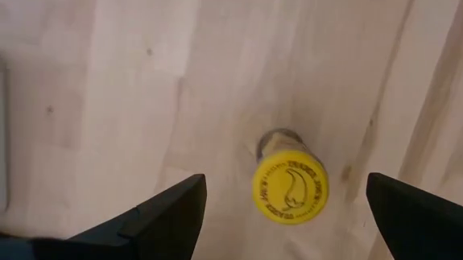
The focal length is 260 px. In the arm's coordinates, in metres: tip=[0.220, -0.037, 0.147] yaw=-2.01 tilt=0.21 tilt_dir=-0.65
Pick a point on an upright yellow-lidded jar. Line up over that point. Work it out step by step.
Upright yellow-lidded jar: at (291, 188)
Where the gripper would land: (273, 162)
Error right in the picture ≈ 0.011 m
Error up in the picture ≈ -0.016 m
Picture right, in the arm's axes = (cos(yaw), sin(yaw)) = (cos(-2.01), sin(-2.01)) = (-0.425, -0.905)
Picture up, in the arm's axes = (-sin(yaw), cos(yaw)) = (0.905, -0.425)
Move = error right × picture right + error up × picture up = 0.011 × (-0.425, -0.905) + (-0.016) × (0.905, -0.425) = (-0.019, -0.003) m
Goal = tip + move = (0.220, -0.037) + (-0.019, -0.003) = (0.201, -0.040) m
Distance to move = √((-0.019)² + (-0.003)²) = 0.019 m
Lined up before moving (within 0.02 m)? 0.019 < 0.02, so yes
